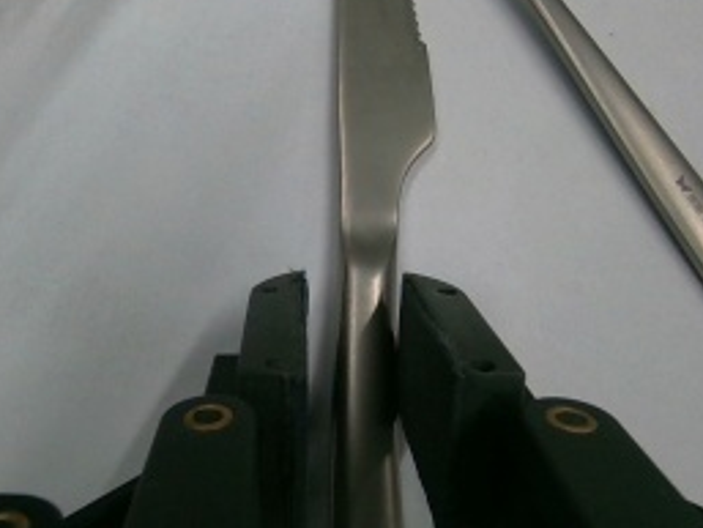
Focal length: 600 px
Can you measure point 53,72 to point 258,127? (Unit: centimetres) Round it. 5
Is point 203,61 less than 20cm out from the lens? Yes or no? Yes.
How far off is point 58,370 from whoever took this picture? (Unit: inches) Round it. 4
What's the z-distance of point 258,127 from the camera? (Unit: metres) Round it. 0.13
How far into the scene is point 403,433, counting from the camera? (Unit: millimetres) 93
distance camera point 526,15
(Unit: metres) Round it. 0.15
